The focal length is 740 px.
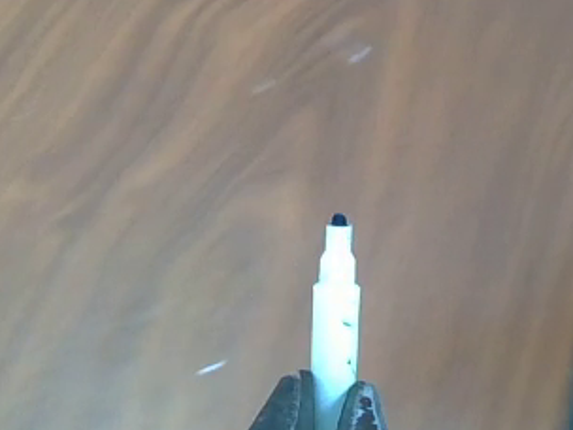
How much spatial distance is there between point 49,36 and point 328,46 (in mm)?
151

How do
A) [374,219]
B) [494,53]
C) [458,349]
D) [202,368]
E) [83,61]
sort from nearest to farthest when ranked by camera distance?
[202,368]
[458,349]
[374,219]
[83,61]
[494,53]

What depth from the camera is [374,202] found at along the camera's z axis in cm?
38.2

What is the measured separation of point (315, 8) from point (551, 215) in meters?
0.187

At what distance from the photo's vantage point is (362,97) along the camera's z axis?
1.377ft

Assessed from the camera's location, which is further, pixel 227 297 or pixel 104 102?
pixel 104 102

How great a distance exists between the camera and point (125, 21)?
1.391ft

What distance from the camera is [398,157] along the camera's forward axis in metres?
0.400

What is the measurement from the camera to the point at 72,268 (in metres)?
0.340

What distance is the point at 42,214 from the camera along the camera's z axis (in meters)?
0.353

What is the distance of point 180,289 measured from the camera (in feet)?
1.119

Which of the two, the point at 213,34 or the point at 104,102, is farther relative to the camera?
the point at 213,34

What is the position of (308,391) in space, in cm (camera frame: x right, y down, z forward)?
(0.4, 3.3, 13.7)

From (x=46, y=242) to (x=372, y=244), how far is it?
15.3 centimetres

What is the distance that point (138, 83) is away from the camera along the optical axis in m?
0.402

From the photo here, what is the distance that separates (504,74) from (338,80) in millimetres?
107

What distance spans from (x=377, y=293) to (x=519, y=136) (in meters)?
0.142

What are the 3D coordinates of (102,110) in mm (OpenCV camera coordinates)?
(-92, -52, 390)

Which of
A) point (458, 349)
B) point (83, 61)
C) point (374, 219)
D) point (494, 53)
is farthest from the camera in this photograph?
point (494, 53)

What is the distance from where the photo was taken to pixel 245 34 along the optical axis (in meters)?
0.432

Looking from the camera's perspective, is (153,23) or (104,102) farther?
(153,23)

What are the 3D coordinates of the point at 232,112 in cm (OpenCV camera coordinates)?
(-2.7, -5.4, 40.1)

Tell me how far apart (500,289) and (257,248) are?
0.124 meters
